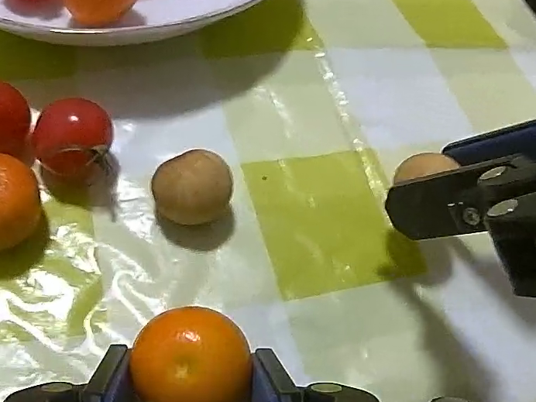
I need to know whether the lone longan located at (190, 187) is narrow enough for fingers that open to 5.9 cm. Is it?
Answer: Yes
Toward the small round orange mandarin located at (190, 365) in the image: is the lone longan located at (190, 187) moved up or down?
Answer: Down
